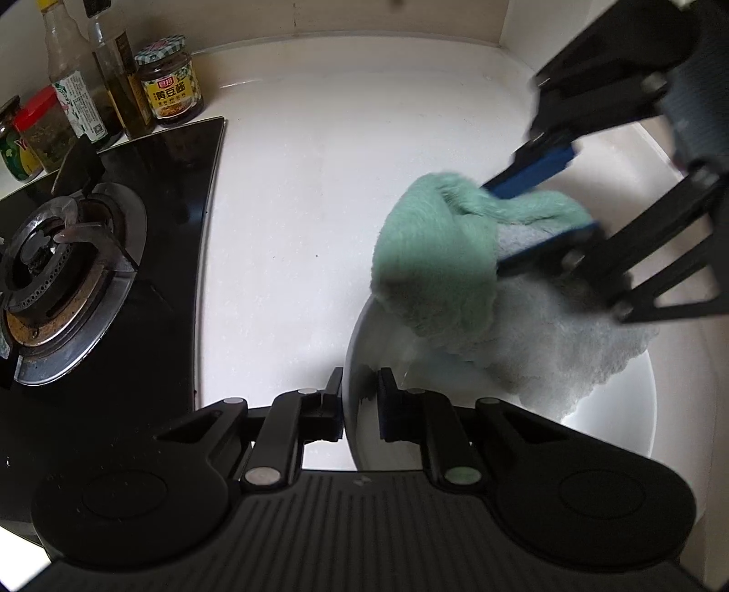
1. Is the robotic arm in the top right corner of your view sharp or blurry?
Blurry
2. What is the distance between the camera and the round white ceramic bowl at x=610, y=423?
18.0 centimetres
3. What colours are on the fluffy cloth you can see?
Mint green and pale grey
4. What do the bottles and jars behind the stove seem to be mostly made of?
Glass, seemingly
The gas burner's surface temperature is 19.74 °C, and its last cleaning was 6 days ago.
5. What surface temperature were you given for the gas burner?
The gas burner's surface temperature is 19.74 °C.
